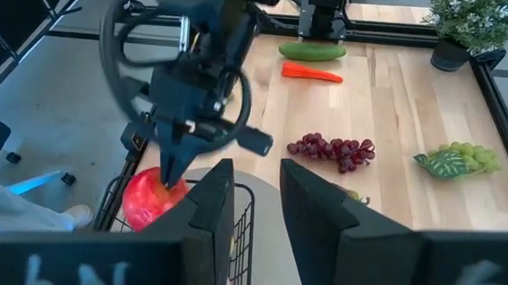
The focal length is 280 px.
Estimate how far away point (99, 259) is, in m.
0.034
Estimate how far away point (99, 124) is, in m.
1.751
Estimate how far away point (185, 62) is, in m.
0.267
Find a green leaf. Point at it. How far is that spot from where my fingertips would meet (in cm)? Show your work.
Where the fingertips would meet: pixel (252, 173), depth ≈ 10.9 cm
Green leaf: pixel (446, 166), depth ≈ 49.6 cm
Ahead = object depth - fingertip depth = 49.6 - 10.9 = 38.7 cm
Right of the fingertips ≈ 38.3 cm
Down from the fingertips ≈ 5.5 cm
Distance = √(ahead² + right² + down²) = √(38.7² + 38.3² + 5.5²) = 54.7 cm
